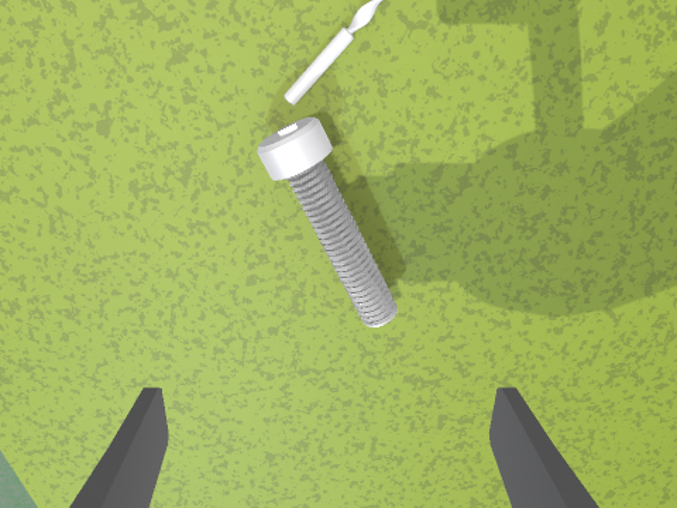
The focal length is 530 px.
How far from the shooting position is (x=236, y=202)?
210 millimetres

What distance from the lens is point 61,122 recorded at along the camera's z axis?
0.194 m

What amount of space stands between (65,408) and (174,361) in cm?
6.2

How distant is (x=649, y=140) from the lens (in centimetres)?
20.7

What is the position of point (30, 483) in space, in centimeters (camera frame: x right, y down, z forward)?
(-16.1, 11.9, 27.1)

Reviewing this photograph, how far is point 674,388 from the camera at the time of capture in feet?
0.849

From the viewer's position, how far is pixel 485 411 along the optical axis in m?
0.261

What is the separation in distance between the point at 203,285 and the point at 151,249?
26 millimetres

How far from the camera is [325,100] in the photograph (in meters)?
0.195

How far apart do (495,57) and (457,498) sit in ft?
0.727

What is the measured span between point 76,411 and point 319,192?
16.6 cm

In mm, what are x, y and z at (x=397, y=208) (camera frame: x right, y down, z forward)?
(23, -18, 214)

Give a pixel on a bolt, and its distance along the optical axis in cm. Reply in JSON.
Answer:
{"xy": [329, 215], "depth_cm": 19.4}

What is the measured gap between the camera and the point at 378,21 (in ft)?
0.605

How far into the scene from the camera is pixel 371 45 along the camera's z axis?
18.8 cm

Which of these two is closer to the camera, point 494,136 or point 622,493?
point 494,136
